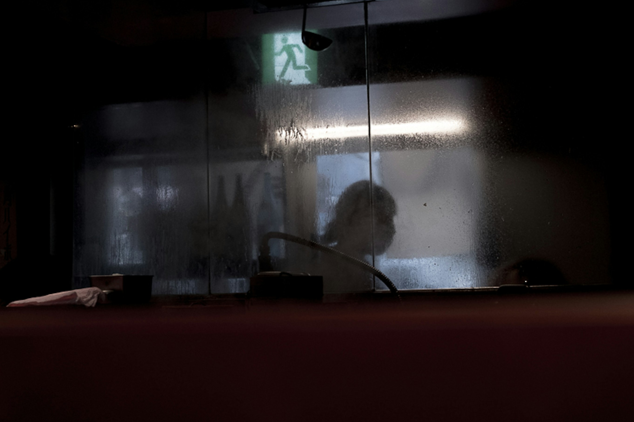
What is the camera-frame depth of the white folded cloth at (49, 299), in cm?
175.7
